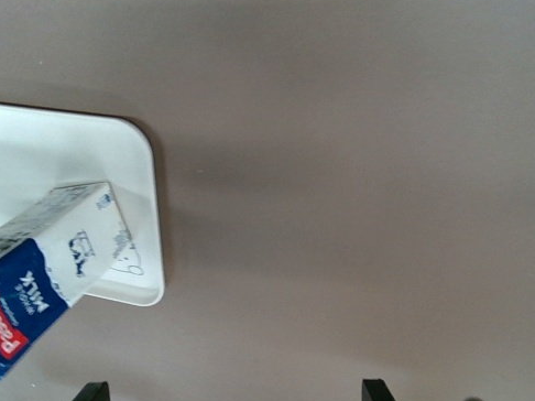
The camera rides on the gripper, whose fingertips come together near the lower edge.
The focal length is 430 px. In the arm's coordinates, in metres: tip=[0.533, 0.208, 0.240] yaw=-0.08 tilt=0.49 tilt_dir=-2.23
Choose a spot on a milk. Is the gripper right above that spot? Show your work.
Milk: pixel (10, 296)
Spot straight below the gripper: (326, 166)
Offset right in the image ~ -0.210 m
Offset up in the image ~ -0.065 m
Image right, in the arm's axes = (cos(yaw), sin(yaw)) = (cos(-0.08), sin(-0.08)) = (0.997, -0.080)
Image up, in the arm's axes = (-sin(yaw), cos(yaw)) = (0.080, 0.997)
Move = offset right * image right + offset up * image up = -0.210 * (0.997, -0.080) + (-0.065) * (0.080, 0.997) = (-0.215, -0.048) m
Goal = tip + move = (0.533, 0.208) + (-0.215, -0.048) = (0.318, 0.160) m
Distance to move = sqrt((-0.215)**2 + (-0.048)**2) = 0.220 m
Lined up (within 0.02 m)? 0.220 >= 0.02, so no
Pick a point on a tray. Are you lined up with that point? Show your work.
Tray: pixel (32, 163)
Spot straight below the gripper: (326, 166)
Offset right in the image ~ -0.300 m
Offset up in the image ~ -0.021 m
Image right, in the arm's axes = (cos(yaw), sin(yaw)) = (cos(-0.08), sin(-0.08)) = (0.997, -0.080)
Image up, in the arm's axes = (-sin(yaw), cos(yaw)) = (0.080, 0.997)
Move = offset right * image right + offset up * image up = -0.300 * (0.997, -0.080) + (-0.021) * (0.080, 0.997) = (-0.301, 0.003) m
Goal = tip + move = (0.533, 0.208) + (-0.301, 0.003) = (0.232, 0.211) m
Distance to move = sqrt((-0.301)**2 + 0.003**2) = 0.301 m
Lined up (within 0.02 m)? 0.301 >= 0.02, so no
